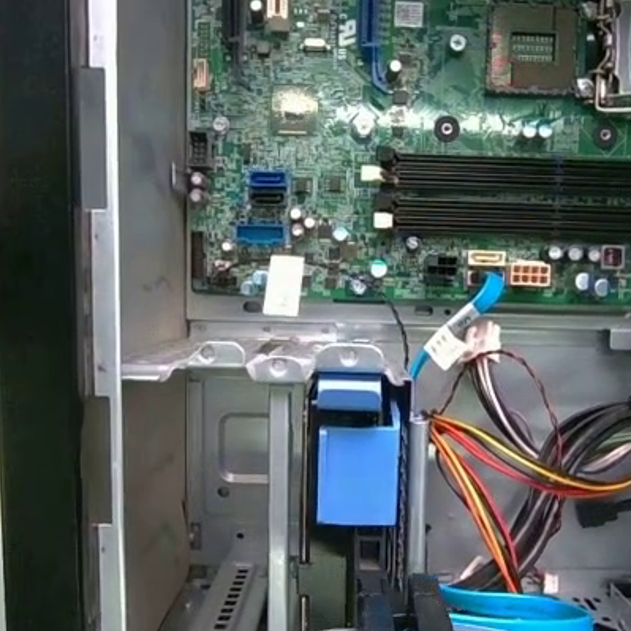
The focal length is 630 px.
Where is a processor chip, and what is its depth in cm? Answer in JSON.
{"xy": [532, 35], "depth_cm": 28.7}
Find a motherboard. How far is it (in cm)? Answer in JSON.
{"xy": [399, 130], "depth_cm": 29.0}
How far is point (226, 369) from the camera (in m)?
0.162
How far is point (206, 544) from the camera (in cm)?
32.3
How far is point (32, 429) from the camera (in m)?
0.145
